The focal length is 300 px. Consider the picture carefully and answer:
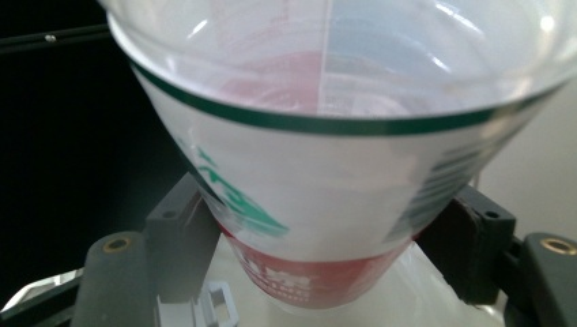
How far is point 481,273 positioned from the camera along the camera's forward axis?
72 millimetres
